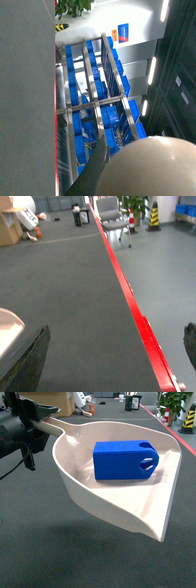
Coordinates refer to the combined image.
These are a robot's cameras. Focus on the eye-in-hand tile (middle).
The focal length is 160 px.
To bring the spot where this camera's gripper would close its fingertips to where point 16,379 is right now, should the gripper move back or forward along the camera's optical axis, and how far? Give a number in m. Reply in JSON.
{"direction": "back", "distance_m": 0.032}

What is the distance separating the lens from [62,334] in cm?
50.4

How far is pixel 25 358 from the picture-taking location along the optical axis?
74mm

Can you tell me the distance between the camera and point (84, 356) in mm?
427

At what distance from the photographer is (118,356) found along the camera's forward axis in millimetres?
416

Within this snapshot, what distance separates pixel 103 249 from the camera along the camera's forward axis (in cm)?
107.8

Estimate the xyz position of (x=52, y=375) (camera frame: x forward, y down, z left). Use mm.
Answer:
(390, 198, 111)

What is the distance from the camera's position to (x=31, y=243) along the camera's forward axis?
1.35 meters

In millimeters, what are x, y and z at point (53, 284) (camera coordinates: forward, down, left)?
(773, -43, 211)

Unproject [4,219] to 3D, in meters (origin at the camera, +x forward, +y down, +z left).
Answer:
(1.261, -0.575, 0.721)

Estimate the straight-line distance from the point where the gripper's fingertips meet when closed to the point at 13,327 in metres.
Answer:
0.25

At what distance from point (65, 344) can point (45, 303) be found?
249 millimetres

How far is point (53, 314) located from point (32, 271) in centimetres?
43.2

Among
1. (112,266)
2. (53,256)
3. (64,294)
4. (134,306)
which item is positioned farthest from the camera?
(53,256)

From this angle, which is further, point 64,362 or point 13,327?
point 64,362

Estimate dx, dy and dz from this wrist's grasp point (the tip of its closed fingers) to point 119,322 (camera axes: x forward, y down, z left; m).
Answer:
(0.418, 0.067, -0.060)

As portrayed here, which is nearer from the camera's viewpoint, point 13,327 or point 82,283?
point 13,327

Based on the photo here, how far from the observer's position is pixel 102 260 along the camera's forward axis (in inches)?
37.16

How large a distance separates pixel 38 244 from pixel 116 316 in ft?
3.50

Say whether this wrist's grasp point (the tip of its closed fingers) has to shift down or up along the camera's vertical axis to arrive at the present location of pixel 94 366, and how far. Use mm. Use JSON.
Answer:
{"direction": "down", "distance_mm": 156}

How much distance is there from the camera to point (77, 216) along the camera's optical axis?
5.363ft

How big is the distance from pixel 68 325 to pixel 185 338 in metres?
0.45

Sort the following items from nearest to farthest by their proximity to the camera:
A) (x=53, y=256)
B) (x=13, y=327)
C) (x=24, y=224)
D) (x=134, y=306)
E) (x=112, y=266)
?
1. (x=13, y=327)
2. (x=134, y=306)
3. (x=112, y=266)
4. (x=53, y=256)
5. (x=24, y=224)

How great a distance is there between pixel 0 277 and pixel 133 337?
0.80 metres

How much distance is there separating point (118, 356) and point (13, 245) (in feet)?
4.31

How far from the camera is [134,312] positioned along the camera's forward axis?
0.55 meters

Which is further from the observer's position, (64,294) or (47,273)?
(47,273)
